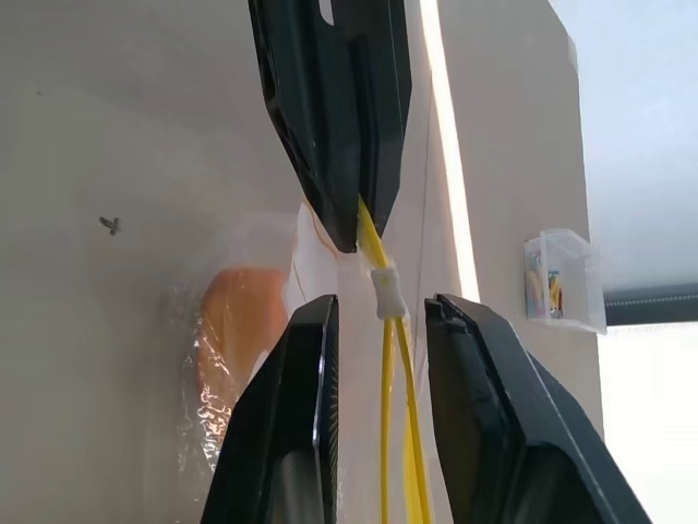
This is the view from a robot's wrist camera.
- camera to the spot at pixel (460, 331) distance pls
(Unit: inches) Tell me briefly.
- Somewhere near 2.9 inches.
- Estimate depth: the spot at pixel (326, 100). (Unit: inches) Tell me briefly.
- Roughly 3.5 inches.
- Is the spot at pixel (85, 217) at less than 4 inches from the camera? Write 1 for yes and 0 for no.
- 0
- i need the depth for the spot at pixel (646, 164)
(Unit: inches) Tell me briefly.
- 33.9 inches or so.
